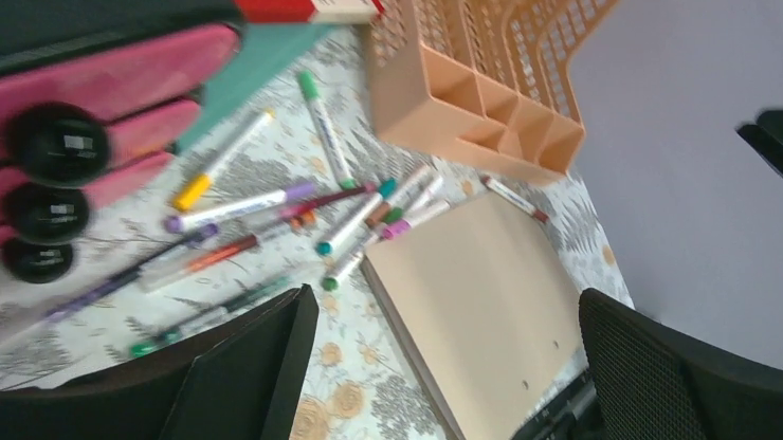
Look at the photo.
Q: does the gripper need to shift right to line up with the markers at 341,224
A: No.
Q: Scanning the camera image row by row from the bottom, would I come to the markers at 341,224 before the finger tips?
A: No.
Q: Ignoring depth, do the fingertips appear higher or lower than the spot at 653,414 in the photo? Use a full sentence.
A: In the photo, the fingertips appear higher than the spot at 653,414.
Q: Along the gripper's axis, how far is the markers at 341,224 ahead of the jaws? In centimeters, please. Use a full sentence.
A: Only counting the approach direction, the markers at 341,224 is forward of the fingertip plane by 19.6 centimeters.
